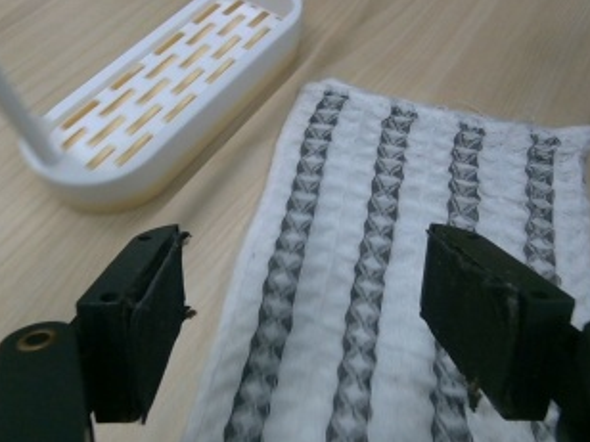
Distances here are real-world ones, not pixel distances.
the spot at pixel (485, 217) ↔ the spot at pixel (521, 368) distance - 125mm
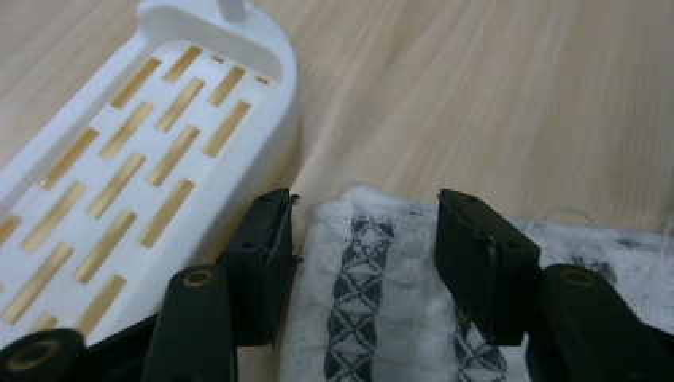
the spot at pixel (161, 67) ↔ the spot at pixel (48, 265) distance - 69mm
